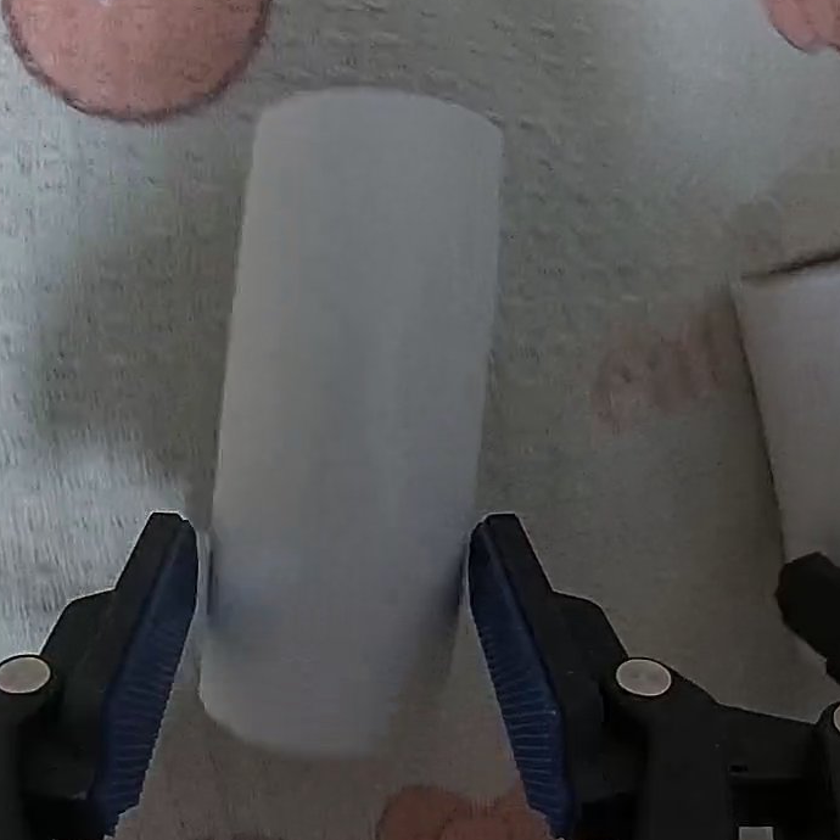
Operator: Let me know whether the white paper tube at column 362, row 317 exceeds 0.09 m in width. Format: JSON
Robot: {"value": false}
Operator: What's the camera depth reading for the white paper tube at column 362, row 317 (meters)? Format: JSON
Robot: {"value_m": 0.103}
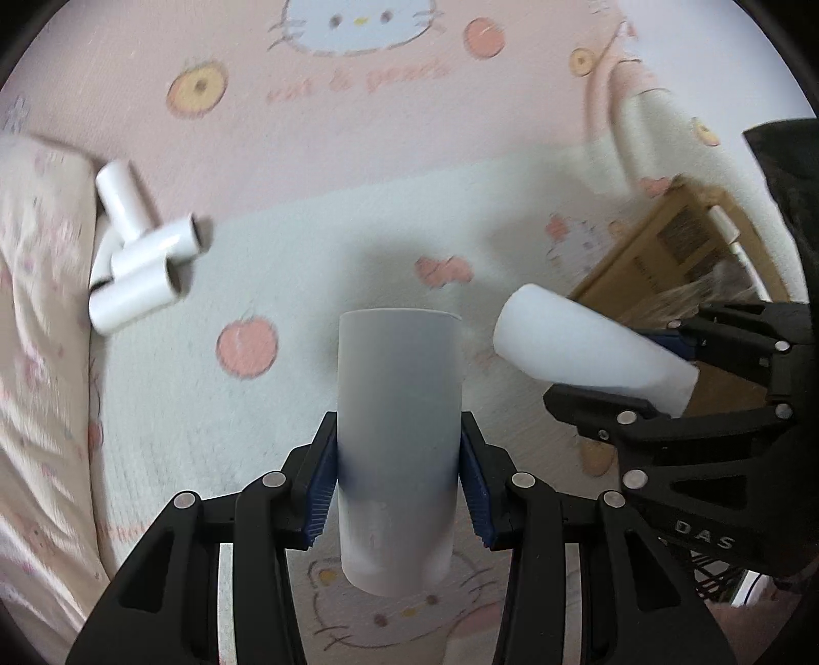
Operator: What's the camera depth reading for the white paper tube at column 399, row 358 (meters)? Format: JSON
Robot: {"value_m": 0.091}
